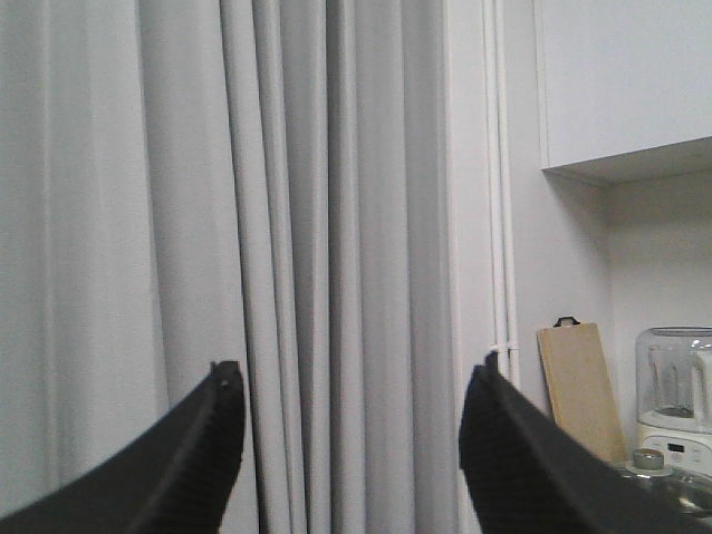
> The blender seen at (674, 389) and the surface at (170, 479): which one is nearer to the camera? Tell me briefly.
That's the surface at (170, 479).
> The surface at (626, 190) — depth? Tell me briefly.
Depth: 137 cm.
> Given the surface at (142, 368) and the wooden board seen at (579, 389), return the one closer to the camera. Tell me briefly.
The surface at (142, 368) is closer to the camera.
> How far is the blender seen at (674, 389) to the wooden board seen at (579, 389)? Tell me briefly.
Around 21 cm, point to point.
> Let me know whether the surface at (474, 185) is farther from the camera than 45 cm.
yes
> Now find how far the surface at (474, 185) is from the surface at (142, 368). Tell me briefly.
Estimated: 67 cm.
